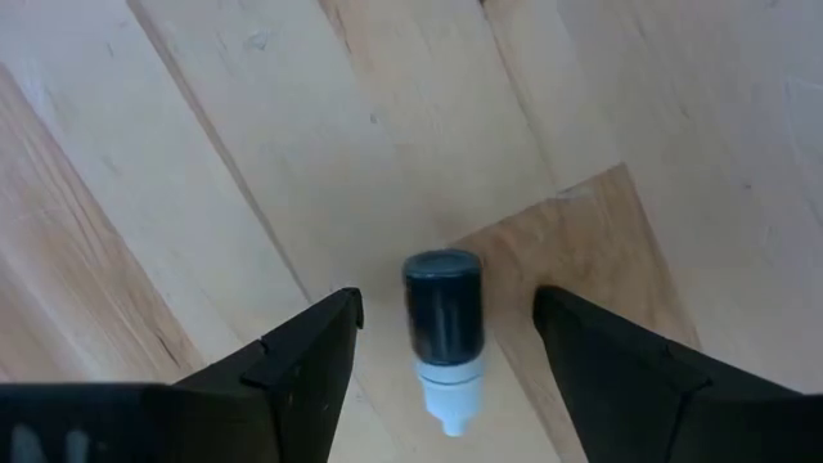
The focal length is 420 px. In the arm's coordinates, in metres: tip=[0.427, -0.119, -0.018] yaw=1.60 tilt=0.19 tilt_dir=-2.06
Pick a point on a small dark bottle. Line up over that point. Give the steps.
Small dark bottle: pixel (443, 320)
Spot straight below the gripper: (452, 308)
Offset right in the picture ≈ 0.000 m
Offset up in the picture ≈ 0.006 m (as if seen from straight overhead; perspective puts the point's pixel below the landing spot)
Picture right, in the arm's axes = (cos(yaw), sin(yaw)) = (cos(1.60), sin(1.60)) = (-0.029, 1.000)
Picture up, in the arm's axes = (-sin(yaw), cos(yaw)) = (-1.000, -0.029)
Move = offset right × picture right + offset up × picture up = 0.000 × (-0.029, 1.000) + 0.006 × (-1.000, -0.029) = (-0.006, 0.000) m
Target = tip + move = (0.427, -0.119) + (-0.006, 0.000) = (0.421, -0.119) m
Length of the move = √((-0.006)² + 0.000²) = 0.006 m
Already lined up (within 0.02 m)? 0.006 < 0.02, so yes
